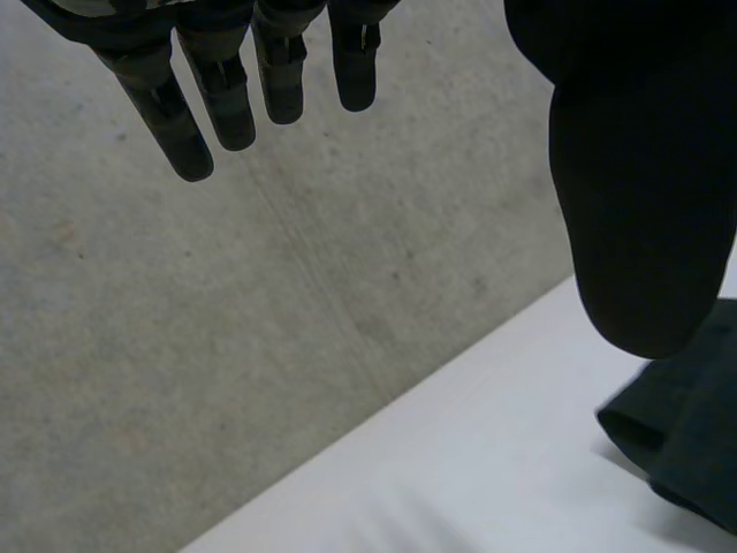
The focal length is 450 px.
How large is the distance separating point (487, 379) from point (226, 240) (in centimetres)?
37.9

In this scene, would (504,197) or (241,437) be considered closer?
(241,437)

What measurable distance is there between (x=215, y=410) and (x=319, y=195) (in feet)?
1.058

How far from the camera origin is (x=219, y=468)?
578 millimetres

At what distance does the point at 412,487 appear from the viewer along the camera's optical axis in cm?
40.5

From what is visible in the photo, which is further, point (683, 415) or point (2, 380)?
point (2, 380)

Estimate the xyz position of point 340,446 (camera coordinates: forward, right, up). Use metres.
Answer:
(0.594, -0.039, -0.219)

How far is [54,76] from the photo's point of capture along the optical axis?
557 millimetres

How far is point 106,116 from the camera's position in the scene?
571mm

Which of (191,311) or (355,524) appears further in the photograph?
(191,311)

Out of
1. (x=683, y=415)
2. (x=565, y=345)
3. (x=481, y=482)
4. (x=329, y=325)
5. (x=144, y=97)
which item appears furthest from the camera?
(x=329, y=325)

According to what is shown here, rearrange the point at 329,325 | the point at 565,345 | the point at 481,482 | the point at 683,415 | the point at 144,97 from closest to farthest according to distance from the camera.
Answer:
the point at 144,97
the point at 683,415
the point at 481,482
the point at 565,345
the point at 329,325

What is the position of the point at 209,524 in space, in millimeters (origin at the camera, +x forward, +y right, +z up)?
(568, -203, -310)

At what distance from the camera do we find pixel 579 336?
0.511m

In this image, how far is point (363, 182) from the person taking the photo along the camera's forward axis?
2.179 feet

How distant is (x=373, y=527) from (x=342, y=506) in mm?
71

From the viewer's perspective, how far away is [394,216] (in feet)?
2.211

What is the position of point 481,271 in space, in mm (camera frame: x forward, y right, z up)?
(709, 176, 14)

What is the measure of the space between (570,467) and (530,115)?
2.016 feet

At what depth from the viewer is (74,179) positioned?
1.820 ft

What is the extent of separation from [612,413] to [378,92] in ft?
1.833

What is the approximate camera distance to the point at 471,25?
739mm

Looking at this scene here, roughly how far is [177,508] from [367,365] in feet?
0.985
